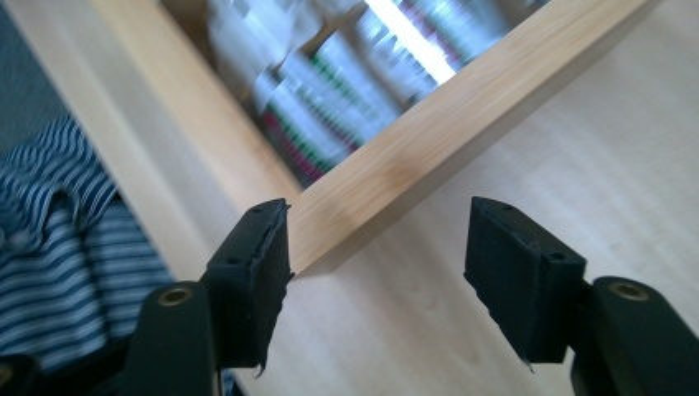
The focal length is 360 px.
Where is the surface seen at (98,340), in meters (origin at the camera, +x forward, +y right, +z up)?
(0.228, -0.161, -0.091)

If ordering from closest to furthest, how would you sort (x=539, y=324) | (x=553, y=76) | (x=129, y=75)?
(x=539, y=324) < (x=553, y=76) < (x=129, y=75)

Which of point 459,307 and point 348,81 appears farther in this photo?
point 459,307

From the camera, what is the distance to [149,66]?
15.2 centimetres

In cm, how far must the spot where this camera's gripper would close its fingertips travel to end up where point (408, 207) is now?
8.7

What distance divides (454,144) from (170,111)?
113mm

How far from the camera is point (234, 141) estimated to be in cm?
14.0

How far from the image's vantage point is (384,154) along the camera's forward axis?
0.135 meters

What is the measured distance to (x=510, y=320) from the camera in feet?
0.259

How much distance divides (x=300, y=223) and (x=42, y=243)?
0.229 m

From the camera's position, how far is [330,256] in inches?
5.87

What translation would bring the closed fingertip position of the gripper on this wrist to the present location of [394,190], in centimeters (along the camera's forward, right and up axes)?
(2.0, 0.8, 0.9)

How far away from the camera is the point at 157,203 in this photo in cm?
23.4

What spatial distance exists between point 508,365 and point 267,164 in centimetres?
17.0

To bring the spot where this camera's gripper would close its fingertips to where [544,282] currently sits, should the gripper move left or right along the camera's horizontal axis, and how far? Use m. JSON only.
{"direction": "right", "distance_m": 0.029}

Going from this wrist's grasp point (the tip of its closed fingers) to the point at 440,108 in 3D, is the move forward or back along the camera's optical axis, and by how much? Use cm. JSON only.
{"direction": "forward", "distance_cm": 2.4}

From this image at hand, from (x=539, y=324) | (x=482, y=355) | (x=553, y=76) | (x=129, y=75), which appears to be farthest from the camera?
(x=129, y=75)

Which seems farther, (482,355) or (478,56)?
(482,355)

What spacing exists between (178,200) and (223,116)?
11.4cm

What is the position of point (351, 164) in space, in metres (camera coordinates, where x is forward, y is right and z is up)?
(0.135, 0.001, 0.013)

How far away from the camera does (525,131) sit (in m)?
0.219

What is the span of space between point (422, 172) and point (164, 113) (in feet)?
0.647

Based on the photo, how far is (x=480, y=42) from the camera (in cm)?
14.8

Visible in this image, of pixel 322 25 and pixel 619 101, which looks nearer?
pixel 322 25

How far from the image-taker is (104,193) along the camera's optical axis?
0.278m

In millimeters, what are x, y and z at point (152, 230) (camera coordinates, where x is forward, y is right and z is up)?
(231, -127, -21)

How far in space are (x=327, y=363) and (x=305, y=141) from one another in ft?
0.433
